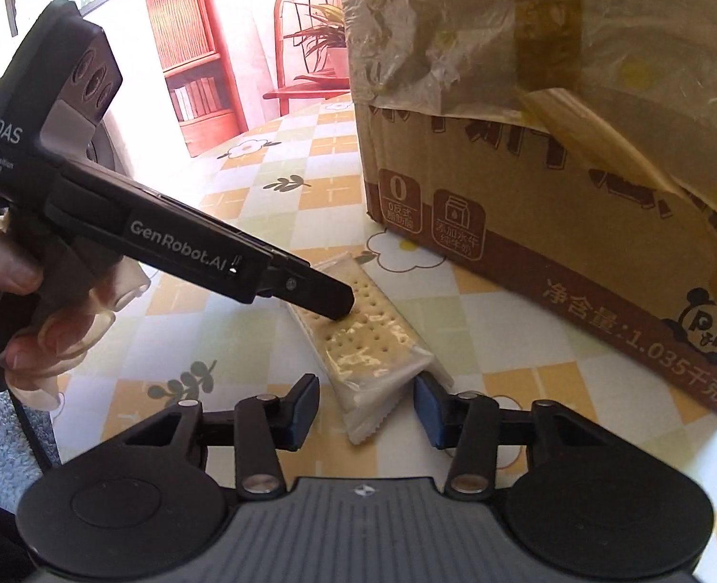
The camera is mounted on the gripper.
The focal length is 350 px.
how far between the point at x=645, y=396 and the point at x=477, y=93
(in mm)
178
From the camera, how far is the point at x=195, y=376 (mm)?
189
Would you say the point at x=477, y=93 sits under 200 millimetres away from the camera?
Yes.
